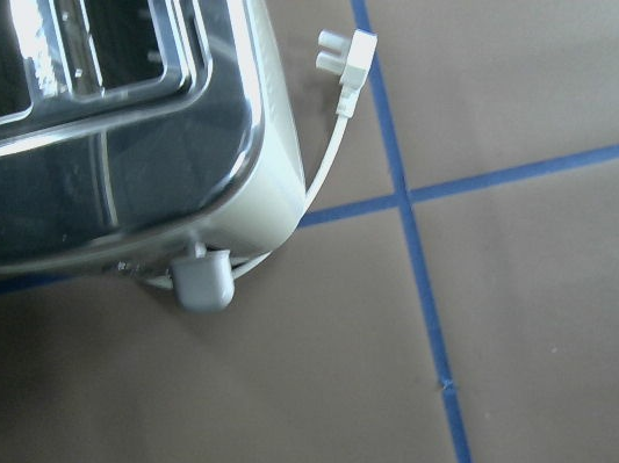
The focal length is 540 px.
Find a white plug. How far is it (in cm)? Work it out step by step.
Position in the image: (347, 60)
Edge pixels: (316, 64), (366, 77)
Span in the image = sqrt((366 - 316)**2 + (77 - 64)**2) = 52 px
Real span ~ 3.5 cm
Depth = focal length * real span / span in the image = 540 * 3.5 / 52 = 36.3 cm
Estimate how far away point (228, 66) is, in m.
0.201
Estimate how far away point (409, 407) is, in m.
0.372
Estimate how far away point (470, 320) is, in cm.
37.3
